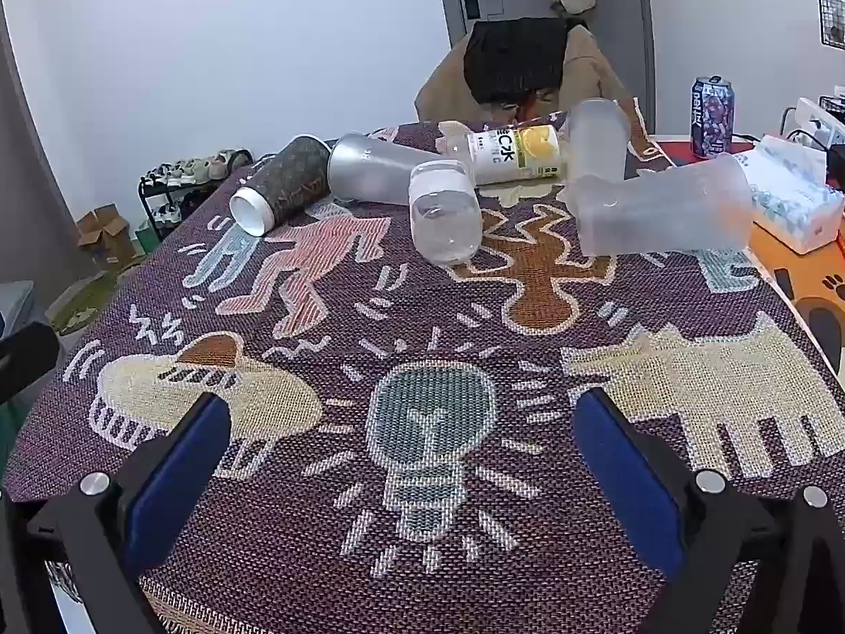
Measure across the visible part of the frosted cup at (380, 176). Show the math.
Actual size ~ 7.1 cm
Endpoints: (374, 201), (389, 142)
Size in pixels = sqrt((389 - 374)**2 + (201 - 142)**2) = 61 px
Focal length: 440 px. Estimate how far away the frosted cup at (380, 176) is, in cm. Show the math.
Distance = focal length * actual size / size in pixels = 440 * 7.1 / 61 = 51.2 cm
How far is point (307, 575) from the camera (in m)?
0.177
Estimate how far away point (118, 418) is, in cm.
28.6
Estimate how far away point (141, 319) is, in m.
0.395
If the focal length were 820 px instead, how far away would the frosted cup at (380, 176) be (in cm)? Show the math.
Distance = focal length * actual size / size in pixels = 820 * 7.1 / 61 = 95.4 cm
